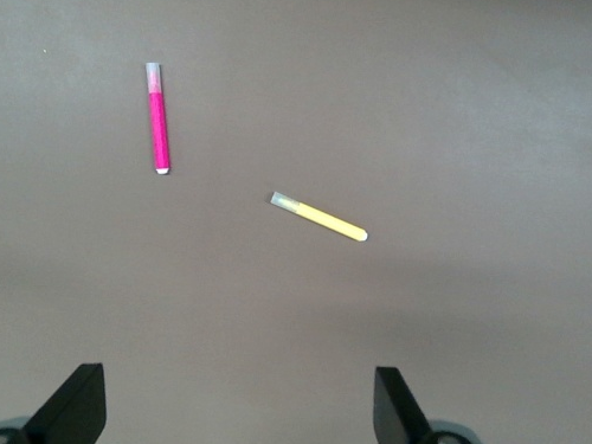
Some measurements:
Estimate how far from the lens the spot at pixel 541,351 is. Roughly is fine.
Roughly 65 cm.

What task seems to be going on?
The gripper seems to be getting ready to pick up a marker from the surface.

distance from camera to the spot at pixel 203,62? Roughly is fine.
Roughly 55 cm.

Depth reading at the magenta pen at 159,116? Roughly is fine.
Roughly 55 cm.

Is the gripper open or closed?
open

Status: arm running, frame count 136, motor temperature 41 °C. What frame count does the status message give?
136 frames

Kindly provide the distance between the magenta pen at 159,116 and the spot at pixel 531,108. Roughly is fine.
Roughly 47 cm.

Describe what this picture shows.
A pink marker and a yellow marker lie apart on a plain grey-brown surface, with two black gripper fingers at the bottom edge.

